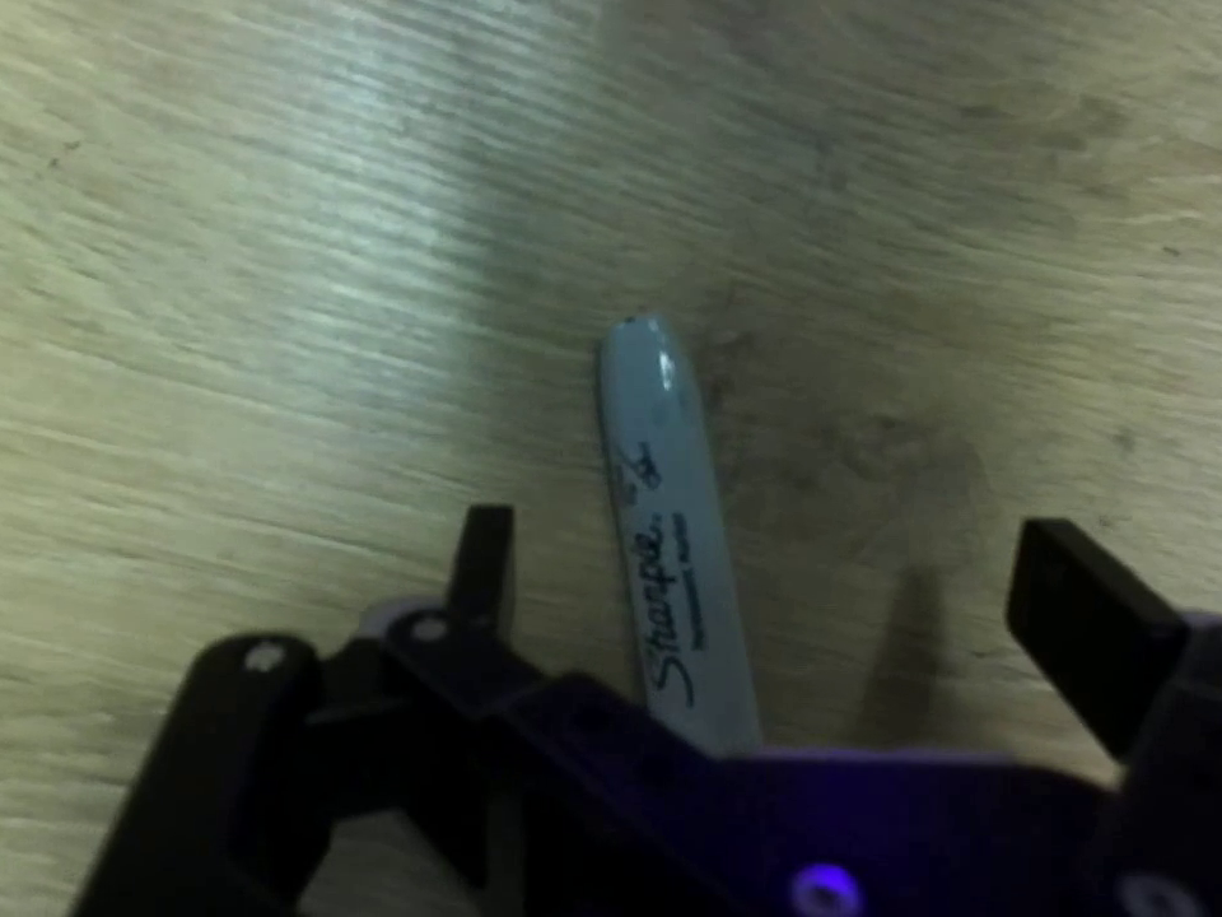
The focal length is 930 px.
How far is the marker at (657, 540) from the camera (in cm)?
18.1
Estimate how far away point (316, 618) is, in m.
0.182
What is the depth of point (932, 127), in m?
0.199
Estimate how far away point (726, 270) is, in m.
0.194
